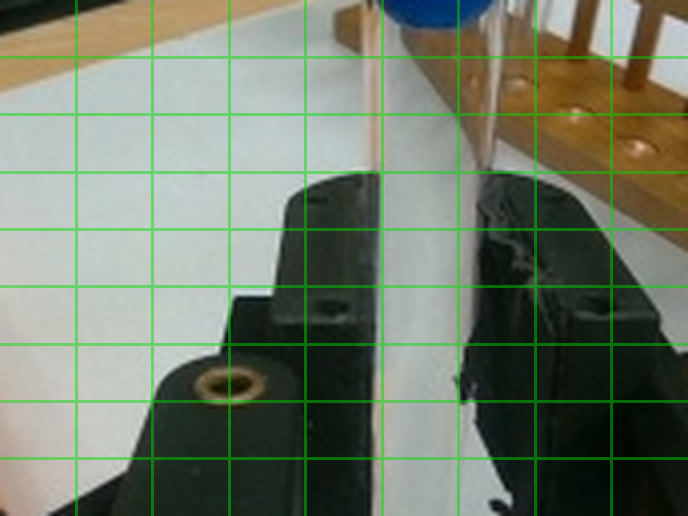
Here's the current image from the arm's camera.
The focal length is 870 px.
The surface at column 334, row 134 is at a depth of 36.0 centimeters.
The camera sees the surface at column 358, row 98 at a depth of 38.3 centimeters.
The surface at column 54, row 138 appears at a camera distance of 35.6 centimeters.
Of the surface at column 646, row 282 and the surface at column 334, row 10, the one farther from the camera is the surface at column 334, row 10.
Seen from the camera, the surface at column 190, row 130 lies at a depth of 36.3 centimeters.
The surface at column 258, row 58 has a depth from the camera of 41.0 centimeters.
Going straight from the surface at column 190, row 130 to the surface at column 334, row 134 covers 6.0 centimeters.
